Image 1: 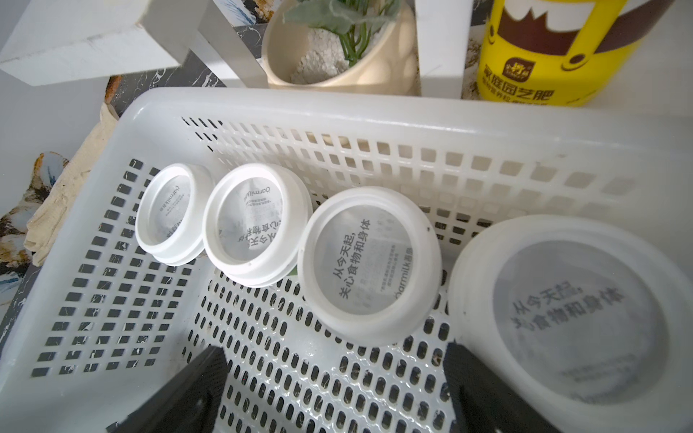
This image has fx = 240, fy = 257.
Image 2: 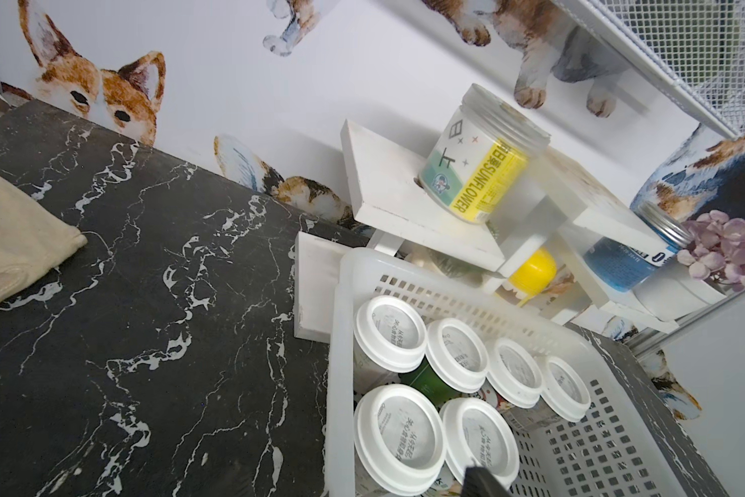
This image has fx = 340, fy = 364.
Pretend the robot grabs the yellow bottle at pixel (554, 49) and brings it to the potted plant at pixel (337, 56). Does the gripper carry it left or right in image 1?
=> left
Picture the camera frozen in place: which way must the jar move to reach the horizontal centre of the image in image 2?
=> left
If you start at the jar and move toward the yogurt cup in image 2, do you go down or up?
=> down
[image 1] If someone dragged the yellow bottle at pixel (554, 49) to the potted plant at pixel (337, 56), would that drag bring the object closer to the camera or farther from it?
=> farther
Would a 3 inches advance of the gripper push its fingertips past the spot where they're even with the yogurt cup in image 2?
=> No
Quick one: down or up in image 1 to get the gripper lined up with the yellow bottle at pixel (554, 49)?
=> up
